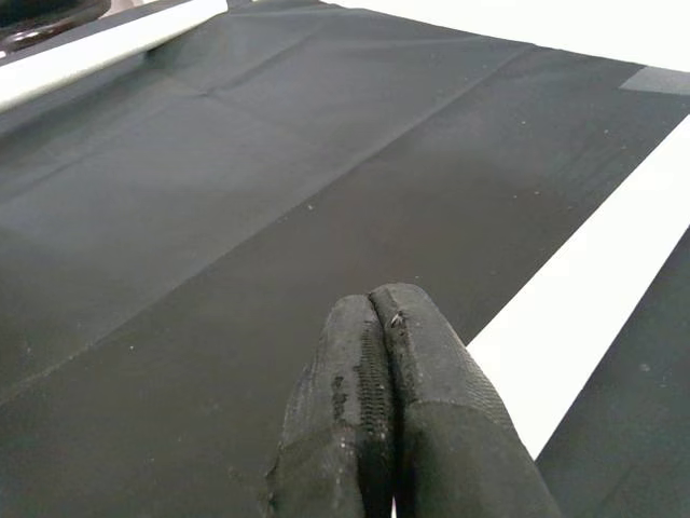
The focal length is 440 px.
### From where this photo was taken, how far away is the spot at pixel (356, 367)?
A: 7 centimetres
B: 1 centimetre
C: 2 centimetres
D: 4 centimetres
A

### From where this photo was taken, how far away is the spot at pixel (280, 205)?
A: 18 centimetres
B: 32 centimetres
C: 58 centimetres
B

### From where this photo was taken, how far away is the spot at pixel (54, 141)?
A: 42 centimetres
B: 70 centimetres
A

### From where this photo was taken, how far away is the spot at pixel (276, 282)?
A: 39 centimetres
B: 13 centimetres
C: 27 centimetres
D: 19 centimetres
C

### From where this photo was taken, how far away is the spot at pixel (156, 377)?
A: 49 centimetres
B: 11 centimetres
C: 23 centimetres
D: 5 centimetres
C

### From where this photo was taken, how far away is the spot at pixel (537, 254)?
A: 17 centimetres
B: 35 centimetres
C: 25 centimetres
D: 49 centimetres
C

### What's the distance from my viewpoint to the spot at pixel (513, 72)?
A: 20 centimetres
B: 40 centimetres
B

